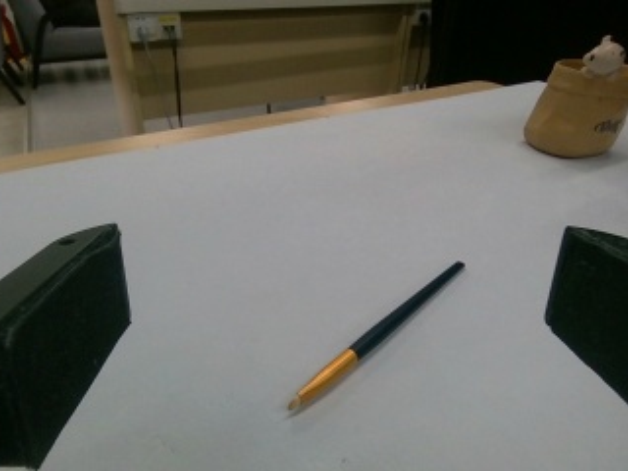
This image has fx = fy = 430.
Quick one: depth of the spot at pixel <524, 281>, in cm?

Roughly 26.2 cm.

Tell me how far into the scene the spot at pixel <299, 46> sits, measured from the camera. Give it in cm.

The depth is 166.5 cm.

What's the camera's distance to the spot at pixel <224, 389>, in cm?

About 18.6 cm from the camera.

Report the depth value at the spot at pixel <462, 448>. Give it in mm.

Maybe 171 mm.

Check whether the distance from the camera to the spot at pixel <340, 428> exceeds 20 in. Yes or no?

No

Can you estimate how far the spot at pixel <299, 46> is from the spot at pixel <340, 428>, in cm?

Around 170.3 cm, point to point.

